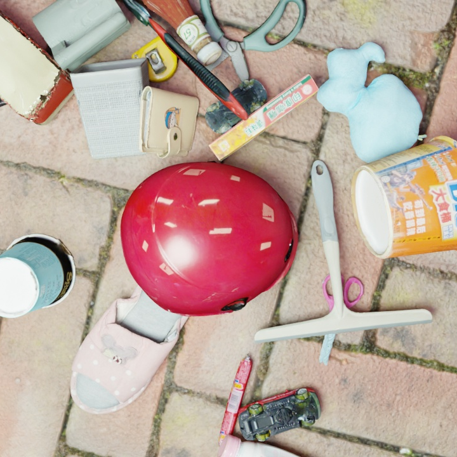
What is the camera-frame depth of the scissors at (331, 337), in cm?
82.8
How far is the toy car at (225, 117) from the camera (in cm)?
79.8
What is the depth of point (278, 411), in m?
0.811
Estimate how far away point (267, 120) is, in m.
0.763
